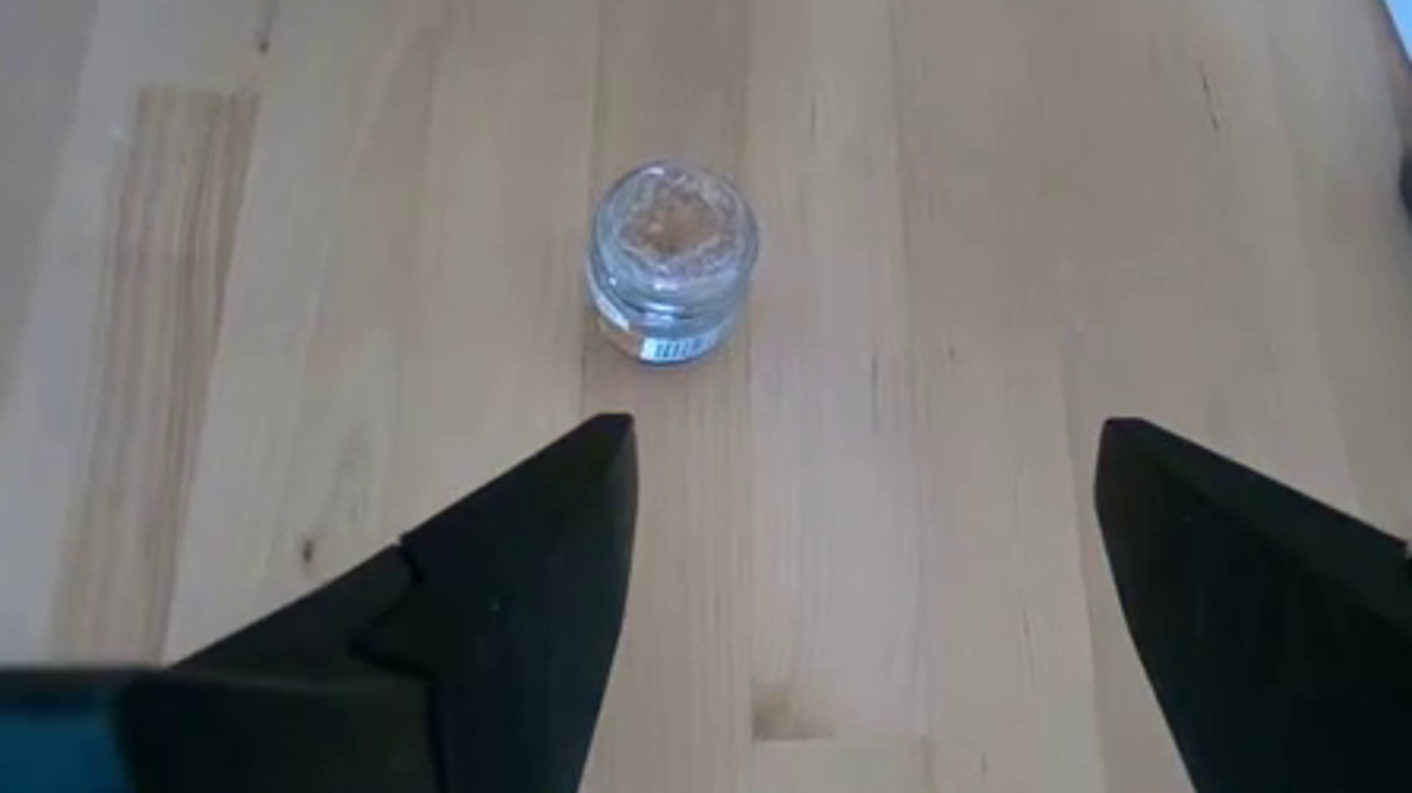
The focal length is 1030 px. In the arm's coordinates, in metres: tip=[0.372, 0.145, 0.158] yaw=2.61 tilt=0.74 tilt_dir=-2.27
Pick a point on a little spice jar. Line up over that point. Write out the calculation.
Little spice jar: at (671, 260)
Spot straight below the gripper: (717, 593)
Error right in the picture ~ -0.019 m
Error up in the picture ~ 0.069 m
Picture right, in the arm's axes = (cos(yaw), sin(yaw)) = (cos(2.61), sin(2.61)) = (-0.862, 0.507)
Picture up, in the arm's axes = (-sin(yaw), cos(yaw)) = (-0.507, -0.862)
Move = error right * picture right + error up * picture up = -0.019 * (-0.862, 0.507) + 0.069 * (-0.507, -0.862) = (-0.019, -0.069) m
New position = tip + move = (0.372, 0.145) + (-0.019, -0.069) = (0.353, 0.076) m
Length of the move = sqrt((-0.019)**2 + (-0.069)**2) = 0.072 m
Lined up before the move (within 0.02 m)? 0.072 >= 0.02, so no
